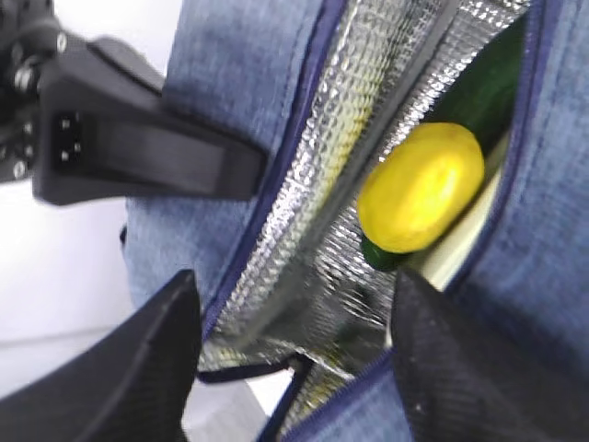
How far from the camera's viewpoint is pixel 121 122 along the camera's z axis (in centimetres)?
14.2

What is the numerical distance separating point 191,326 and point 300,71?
0.226 ft

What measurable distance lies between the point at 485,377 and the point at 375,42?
105 mm

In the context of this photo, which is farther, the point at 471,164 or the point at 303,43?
the point at 471,164

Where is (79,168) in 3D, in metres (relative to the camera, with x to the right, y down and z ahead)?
(-0.070, -0.012, 0.147)

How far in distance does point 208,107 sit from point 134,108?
0.022 metres

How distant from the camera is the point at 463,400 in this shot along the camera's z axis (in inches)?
2.88

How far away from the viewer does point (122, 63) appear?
149mm

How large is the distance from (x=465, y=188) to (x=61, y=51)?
0.501 ft

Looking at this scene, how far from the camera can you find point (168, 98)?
0.144 metres

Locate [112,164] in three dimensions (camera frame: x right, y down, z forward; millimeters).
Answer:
(-61, -13, 149)

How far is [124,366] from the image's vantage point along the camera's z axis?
7.4 cm

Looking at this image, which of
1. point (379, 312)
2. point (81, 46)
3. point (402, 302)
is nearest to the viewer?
point (402, 302)

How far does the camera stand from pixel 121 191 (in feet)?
0.496

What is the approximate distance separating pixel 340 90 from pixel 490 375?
0.315 ft

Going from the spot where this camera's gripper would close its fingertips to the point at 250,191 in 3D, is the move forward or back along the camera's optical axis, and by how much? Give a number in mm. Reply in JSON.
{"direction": "forward", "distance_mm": 32}

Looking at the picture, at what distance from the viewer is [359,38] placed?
0.445 ft

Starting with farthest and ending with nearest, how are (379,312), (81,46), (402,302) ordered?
(379,312) > (81,46) > (402,302)

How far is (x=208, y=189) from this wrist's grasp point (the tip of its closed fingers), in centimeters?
5.1

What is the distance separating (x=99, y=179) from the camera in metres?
0.147

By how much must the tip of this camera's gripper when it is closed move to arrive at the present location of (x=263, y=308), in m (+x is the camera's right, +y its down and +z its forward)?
(-0.013, 0.020, 0.074)

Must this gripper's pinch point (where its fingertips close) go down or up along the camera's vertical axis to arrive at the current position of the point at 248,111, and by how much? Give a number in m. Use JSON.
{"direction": "up", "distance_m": 0.054}

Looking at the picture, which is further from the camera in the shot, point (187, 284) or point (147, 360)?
point (187, 284)

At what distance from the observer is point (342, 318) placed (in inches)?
10.22

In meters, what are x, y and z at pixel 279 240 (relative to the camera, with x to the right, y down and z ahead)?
(-0.006, 0.014, 0.167)

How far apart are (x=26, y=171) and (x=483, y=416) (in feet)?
0.504
